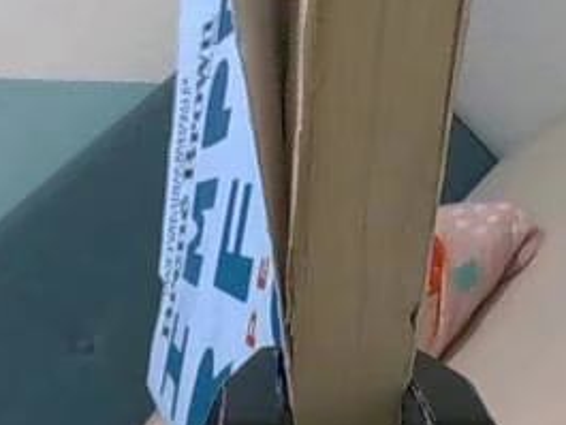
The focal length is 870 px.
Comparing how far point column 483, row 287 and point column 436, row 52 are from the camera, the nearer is point column 436, row 52.
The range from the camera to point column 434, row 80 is 7.6 cm.
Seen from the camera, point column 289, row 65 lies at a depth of 8.2 cm.
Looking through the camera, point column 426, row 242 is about 8.0 cm away.
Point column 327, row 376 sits 8.3 cm from the camera.
